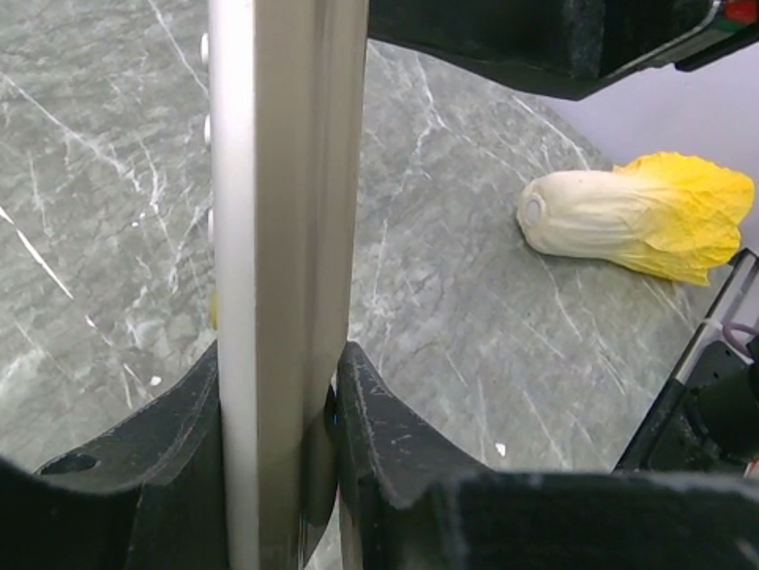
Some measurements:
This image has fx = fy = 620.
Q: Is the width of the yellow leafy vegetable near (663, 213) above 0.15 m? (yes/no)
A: no
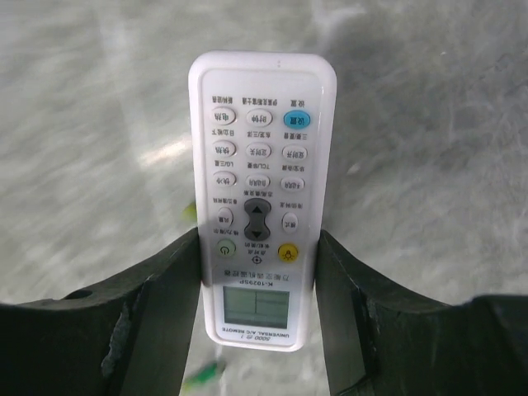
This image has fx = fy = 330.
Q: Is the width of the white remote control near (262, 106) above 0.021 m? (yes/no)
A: yes
